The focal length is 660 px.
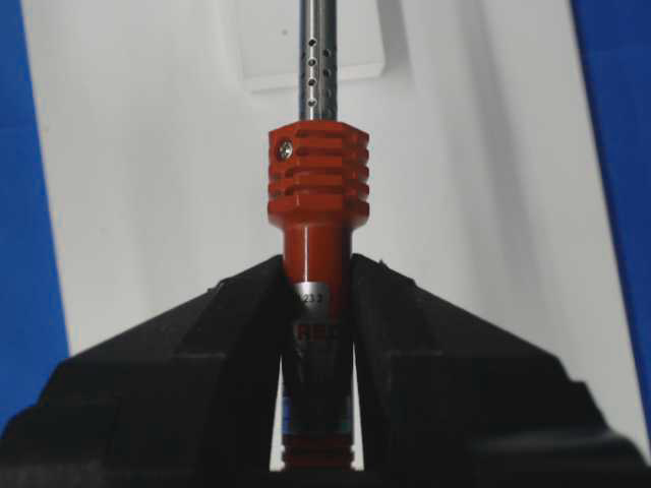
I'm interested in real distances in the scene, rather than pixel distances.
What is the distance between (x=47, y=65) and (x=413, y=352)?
0.238 meters

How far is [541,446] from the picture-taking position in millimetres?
67

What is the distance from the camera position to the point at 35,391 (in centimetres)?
25.8

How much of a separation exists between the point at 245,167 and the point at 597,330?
15.8 centimetres

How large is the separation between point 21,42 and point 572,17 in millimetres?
232

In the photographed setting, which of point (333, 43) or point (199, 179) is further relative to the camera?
point (199, 179)

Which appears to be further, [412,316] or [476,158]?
[476,158]

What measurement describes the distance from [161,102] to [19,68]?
61 millimetres

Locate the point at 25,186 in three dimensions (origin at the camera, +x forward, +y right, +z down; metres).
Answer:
(0.267, -0.119, -0.027)

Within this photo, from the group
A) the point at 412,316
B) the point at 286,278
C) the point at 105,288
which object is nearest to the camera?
the point at 412,316

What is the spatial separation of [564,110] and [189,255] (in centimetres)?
16.6

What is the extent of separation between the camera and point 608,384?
0.266 metres

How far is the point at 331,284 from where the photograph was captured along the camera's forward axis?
0.148 metres

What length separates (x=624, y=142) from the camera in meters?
0.283

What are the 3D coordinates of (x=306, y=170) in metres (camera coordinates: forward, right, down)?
(0.150, -0.003, -0.019)

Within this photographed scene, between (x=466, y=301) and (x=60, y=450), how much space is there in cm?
21.7

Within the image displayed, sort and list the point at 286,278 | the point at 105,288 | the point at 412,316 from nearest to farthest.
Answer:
the point at 412,316 < the point at 286,278 < the point at 105,288

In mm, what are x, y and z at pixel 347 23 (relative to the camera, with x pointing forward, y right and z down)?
(256, 10, -89)

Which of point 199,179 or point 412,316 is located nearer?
point 412,316

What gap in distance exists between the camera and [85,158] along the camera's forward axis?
0.868 ft

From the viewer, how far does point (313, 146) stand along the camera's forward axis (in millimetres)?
150

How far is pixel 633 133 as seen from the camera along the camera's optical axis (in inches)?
11.17

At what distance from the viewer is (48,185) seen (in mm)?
263
